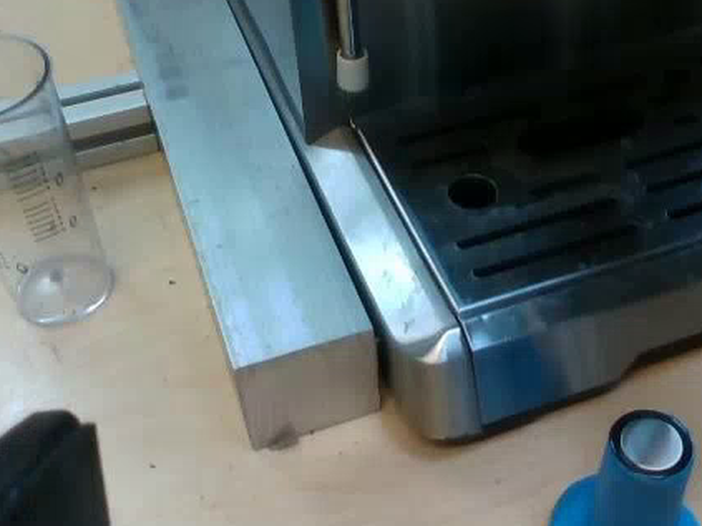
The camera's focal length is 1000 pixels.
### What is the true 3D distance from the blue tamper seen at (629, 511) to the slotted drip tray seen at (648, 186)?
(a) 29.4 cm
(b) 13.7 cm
(b) 13.7 cm

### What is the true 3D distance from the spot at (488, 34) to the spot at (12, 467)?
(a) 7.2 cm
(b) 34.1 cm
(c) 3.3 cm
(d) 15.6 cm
(b) 34.1 cm

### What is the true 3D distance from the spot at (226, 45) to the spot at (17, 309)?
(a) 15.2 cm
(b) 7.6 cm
(a) 15.2 cm

